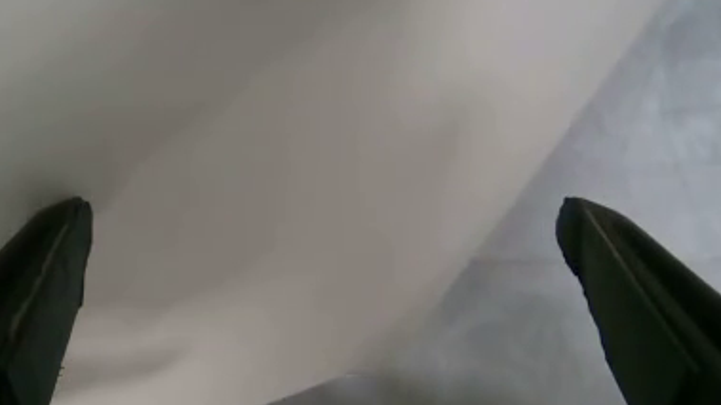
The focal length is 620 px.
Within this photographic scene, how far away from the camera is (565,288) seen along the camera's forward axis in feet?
2.155

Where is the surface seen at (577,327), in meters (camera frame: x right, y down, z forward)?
(0.215, 0.127, 0.647)

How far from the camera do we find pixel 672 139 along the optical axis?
64.7 cm

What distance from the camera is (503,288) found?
0.678 m

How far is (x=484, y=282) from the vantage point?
68.5 centimetres

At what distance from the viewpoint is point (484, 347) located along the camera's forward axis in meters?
0.675

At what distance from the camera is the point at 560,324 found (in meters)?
0.655

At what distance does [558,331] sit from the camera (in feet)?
2.145

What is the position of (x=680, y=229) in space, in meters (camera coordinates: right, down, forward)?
(0.307, 0.027, 0.641)

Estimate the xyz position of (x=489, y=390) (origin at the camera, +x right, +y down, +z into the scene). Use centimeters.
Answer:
(13.4, 20.0, 66.7)

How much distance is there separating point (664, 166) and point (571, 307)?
164 mm

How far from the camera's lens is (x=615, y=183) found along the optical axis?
0.662m

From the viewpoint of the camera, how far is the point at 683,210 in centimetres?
64.2
